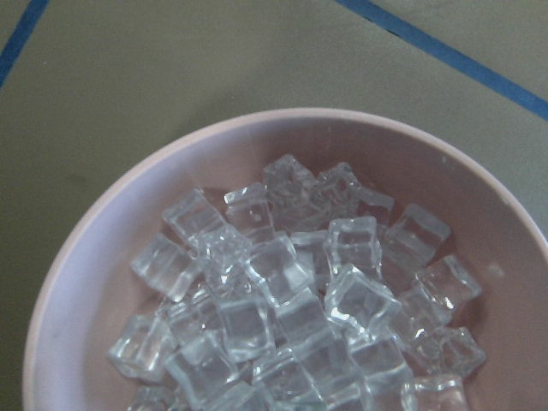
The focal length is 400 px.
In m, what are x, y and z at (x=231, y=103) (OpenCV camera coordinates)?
(-0.026, -0.060, 0.237)

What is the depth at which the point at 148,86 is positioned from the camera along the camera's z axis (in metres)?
0.235

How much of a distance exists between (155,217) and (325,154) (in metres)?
0.083

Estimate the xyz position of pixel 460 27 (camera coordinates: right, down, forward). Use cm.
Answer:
(11.2, -10.7, 24.0)

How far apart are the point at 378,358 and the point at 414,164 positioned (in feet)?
0.294

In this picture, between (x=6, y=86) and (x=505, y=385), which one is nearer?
(x=505, y=385)

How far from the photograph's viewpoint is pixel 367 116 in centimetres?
14.0

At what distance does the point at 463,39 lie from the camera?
0.240 meters

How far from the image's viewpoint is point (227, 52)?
0.236 meters

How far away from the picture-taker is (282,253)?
0.178m

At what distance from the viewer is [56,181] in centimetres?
23.4

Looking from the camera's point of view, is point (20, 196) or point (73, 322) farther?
point (20, 196)

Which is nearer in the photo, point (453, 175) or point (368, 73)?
point (453, 175)

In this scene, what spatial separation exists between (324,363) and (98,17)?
0.229m

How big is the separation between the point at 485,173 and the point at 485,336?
0.294 ft

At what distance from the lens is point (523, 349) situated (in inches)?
6.55

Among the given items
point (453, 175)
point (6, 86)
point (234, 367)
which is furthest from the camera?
point (6, 86)

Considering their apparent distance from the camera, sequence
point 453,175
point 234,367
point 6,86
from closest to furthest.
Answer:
point 453,175 → point 234,367 → point 6,86

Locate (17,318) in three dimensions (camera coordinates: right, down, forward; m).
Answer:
(-0.153, 0.068, 0.234)

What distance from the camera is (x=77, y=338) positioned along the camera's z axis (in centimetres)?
16.3

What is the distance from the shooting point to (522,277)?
6.19 inches

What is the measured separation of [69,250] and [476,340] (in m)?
0.184

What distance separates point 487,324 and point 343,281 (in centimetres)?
7.3
